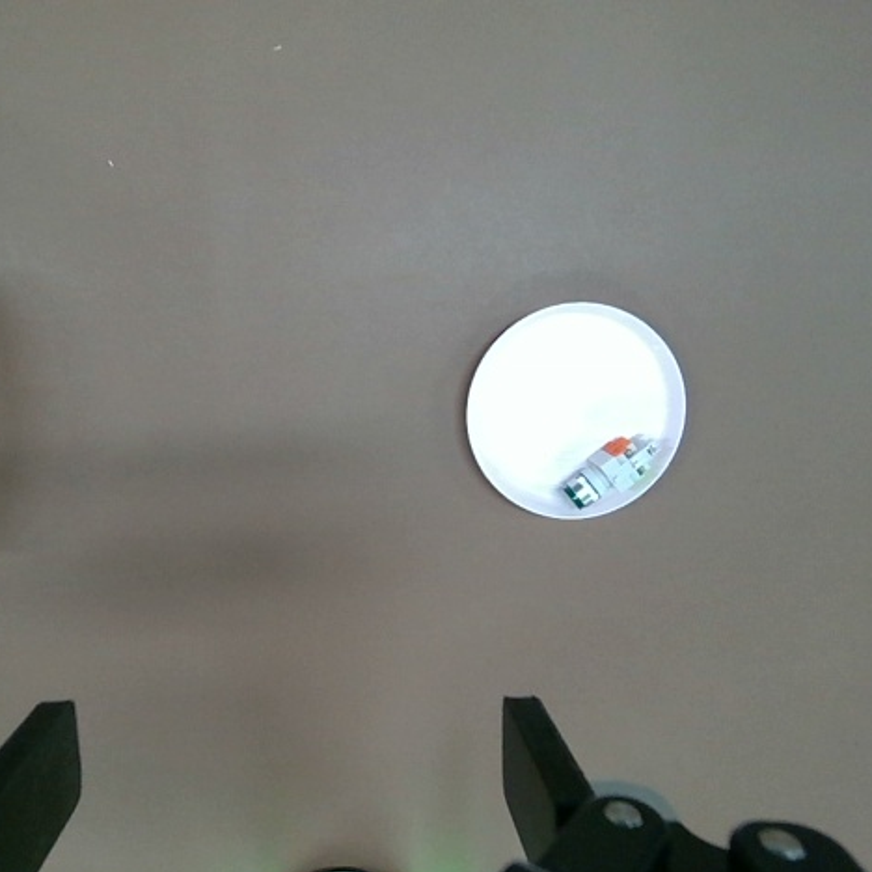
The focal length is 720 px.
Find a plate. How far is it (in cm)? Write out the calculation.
Location: (580, 377)
Edges: (466, 410), (684, 410)
Apparent span = 684 - 466 = 218 px
Actual span: about 18.7 cm
Distance from the camera = focal length * actual span / apparent span = 720 * 18.7 / 218 = 61.8 cm
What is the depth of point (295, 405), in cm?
63.4
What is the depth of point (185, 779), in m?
0.70
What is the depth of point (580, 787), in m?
0.12
